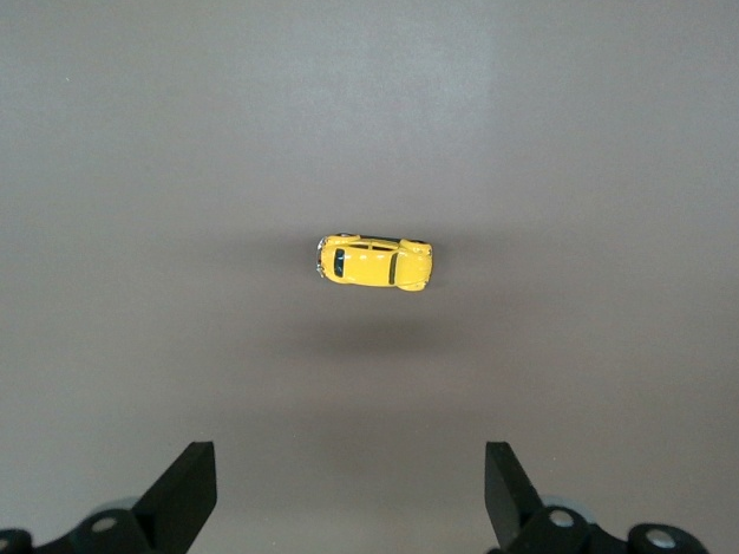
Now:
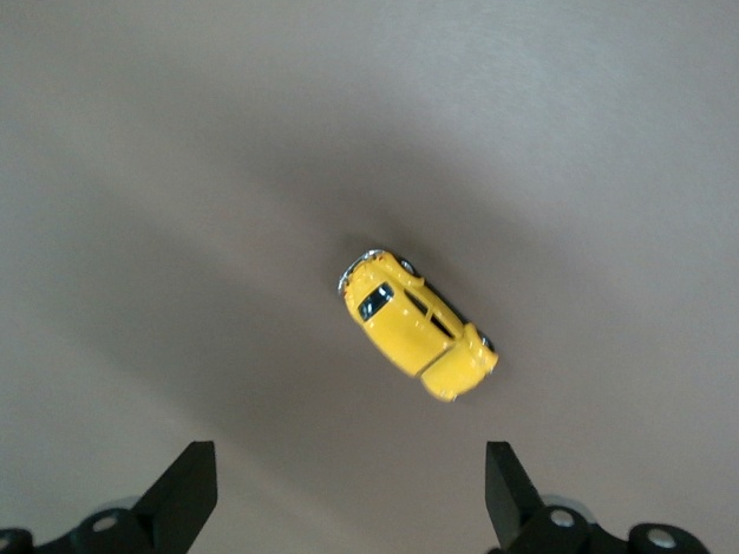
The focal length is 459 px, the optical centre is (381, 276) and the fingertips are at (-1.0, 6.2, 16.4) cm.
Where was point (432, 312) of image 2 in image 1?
[371, 245]
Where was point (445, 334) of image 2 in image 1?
[386, 250]
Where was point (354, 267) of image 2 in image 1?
[319, 256]
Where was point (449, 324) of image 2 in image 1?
[385, 245]
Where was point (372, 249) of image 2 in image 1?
[323, 242]
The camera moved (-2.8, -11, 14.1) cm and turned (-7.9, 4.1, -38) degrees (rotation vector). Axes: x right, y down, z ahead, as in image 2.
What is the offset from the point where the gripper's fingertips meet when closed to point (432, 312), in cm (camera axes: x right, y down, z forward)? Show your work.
Same point in image 1: (371, 245)
Lens distortion: small
Corrected for the turn = (371, 245) rotated by (7.9, -4.1, 38) degrees = (382, 175)
Disparity in y = 175 - 312 = -137 px
Pixels from centre = 175 - 276 = -101 px
Depth = (focal length * move down - pixels from centre * move ahead) / disparity = (459 * (-11) - (-101) * 14.1) / (-137) = (-5049 - (-1424.1)) / (-137) = -3624.9 / (-137) = 26.5 cm
Right of the camera = (x - centre x) * depth / focal length = (432 - 381) * 26.5 / 459 = 2.9 cm
Down from the camera = (y - centre y) * depth / focal length = (312 - 276) * 26.5 / 459 = 2.1 cm
Offset = (right, down, depth) - fingertips = (2.9, 2.1, 26.5) - (-1.0, 6.2, 16.4) = (3.9, -4.1, 10.1) cm
Would closing now pinch that exact spot? no
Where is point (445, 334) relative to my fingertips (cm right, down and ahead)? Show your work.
Same point in image 1: (386, 250)
Lens distortion: small
Corrected for the turn = (386, 250) rotated by (7.9, -4.1, 38) degrees = (391, 188)
Disparity in y = 188 - 334 = -146 px
Pixels from centre = 188 - 276 = -88 px
Depth = (focal length * move down - pixels from centre * move ahead) / disparity = (459 * (-11) - (-88) * 14.1) / (-146) = (-5049 - (-1240.8)) / (-146) = -3808.2 / (-146) = 26.1 cm
Right of the camera = (x - centre x) * depth / focal length = (445 - 381) * 26.1 / 459 = 3.6 cm
Down from the camera = (y - centre y) * depth / focal length = (334 - 276) * 26.1 / 459 = 3.3 cm
Offset = (right, down, depth) - fingertips = (3.6, 3.3, 26.1) - (-1.0, 6.2, 16.4) = (4.6, -2.9, 9.7) cm
Would closing now pinch that exact spot? no
